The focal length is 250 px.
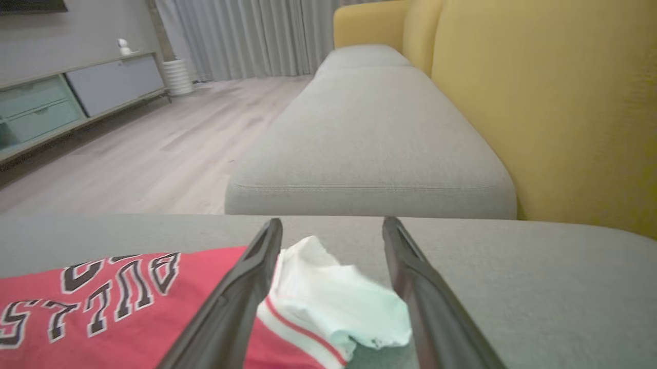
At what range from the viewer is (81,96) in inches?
68.27

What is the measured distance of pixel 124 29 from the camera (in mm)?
2379

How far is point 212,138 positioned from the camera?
1.666 metres

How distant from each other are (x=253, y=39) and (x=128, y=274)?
370.7cm

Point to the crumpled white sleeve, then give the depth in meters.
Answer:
(333,298), 0.176 meters

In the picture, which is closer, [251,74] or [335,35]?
[335,35]

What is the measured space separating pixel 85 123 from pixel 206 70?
205.0cm

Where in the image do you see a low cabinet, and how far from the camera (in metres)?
(77,98), 1.715 metres

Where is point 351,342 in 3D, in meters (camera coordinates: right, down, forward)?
(0.015, 0.090, 0.165)

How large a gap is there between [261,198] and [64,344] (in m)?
0.325

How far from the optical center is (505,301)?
8.02 inches

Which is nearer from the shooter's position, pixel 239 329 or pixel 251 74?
pixel 239 329

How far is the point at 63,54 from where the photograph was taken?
1.869 metres

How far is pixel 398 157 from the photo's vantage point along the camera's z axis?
46.7 centimetres

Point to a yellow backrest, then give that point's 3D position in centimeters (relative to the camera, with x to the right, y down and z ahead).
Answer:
(554, 103), at (35.6, -16.1, 38.4)

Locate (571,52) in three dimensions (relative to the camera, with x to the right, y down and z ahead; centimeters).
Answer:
(35.5, -22.3, 34.8)

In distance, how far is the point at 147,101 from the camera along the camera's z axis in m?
2.660

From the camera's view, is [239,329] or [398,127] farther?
[398,127]

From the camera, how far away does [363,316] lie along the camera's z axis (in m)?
0.168

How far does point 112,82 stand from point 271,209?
2.421 metres
